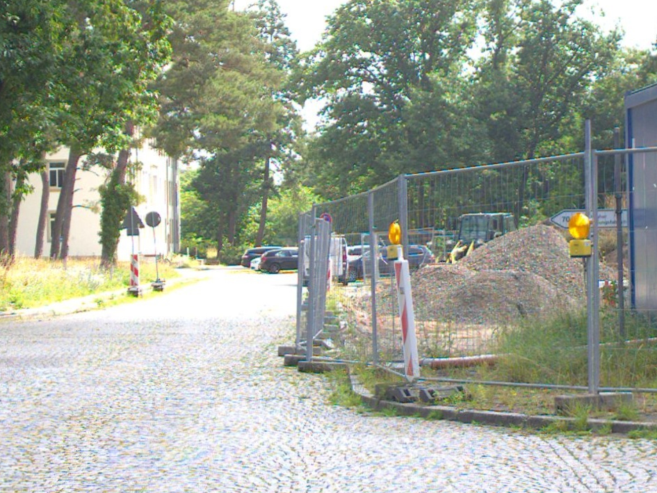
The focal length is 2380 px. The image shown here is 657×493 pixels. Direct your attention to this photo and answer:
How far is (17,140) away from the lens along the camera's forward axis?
5556 centimetres

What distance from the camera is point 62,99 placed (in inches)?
2152

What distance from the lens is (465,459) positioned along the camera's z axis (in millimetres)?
15821

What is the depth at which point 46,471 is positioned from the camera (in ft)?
50.1

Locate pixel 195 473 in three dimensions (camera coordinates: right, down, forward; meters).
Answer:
(-0.86, 1.45, 15.27)

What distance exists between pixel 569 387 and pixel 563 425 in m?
3.67

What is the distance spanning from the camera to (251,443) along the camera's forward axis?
1725 centimetres

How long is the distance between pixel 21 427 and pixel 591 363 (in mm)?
5600

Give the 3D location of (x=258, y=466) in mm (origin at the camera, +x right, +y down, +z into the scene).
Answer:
(-457, 1421, 15511)

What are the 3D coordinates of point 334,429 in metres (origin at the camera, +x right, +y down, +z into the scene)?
(0.04, 1.45, 18.96)

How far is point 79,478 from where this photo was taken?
48.6 feet

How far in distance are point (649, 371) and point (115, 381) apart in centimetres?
677

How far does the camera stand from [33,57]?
176 ft

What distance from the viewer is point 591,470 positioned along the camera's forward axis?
15.1 m

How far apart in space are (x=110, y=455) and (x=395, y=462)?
2.10 m

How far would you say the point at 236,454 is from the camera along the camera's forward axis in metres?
16.3
